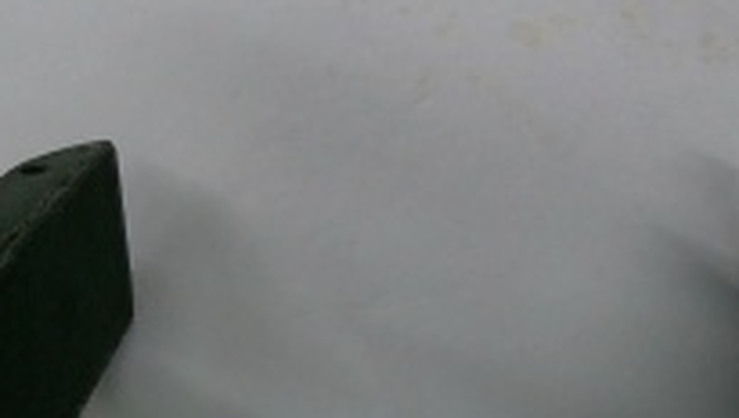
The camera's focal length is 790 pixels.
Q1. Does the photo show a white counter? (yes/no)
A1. Yes.

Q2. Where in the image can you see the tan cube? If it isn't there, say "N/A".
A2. N/A

